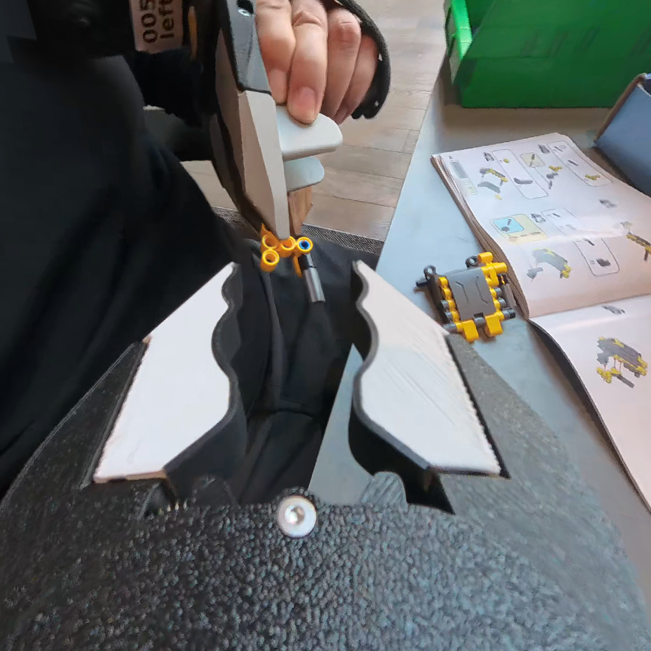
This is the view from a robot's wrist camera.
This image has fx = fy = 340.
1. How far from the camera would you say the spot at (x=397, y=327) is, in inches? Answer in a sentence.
In camera coordinates, the spot at (x=397, y=327) has a depth of 3.9 inches.
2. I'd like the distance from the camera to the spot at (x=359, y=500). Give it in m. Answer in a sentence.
In this image, the depth of the spot at (x=359, y=500) is roughly 0.202 meters.
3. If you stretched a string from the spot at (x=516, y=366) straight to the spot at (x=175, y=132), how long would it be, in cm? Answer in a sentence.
Measured in 3D, the distance from the spot at (x=516, y=366) to the spot at (x=175, y=132) is 40.4 centimeters.
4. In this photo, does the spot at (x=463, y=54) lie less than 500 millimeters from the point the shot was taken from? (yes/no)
Yes
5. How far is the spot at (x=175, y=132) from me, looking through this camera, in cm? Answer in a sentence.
The distance from the camera to the spot at (x=175, y=132) is 35.7 centimeters.
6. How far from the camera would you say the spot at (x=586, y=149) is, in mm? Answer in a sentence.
From where the picture was taken, the spot at (x=586, y=149) is about 331 millimeters away.
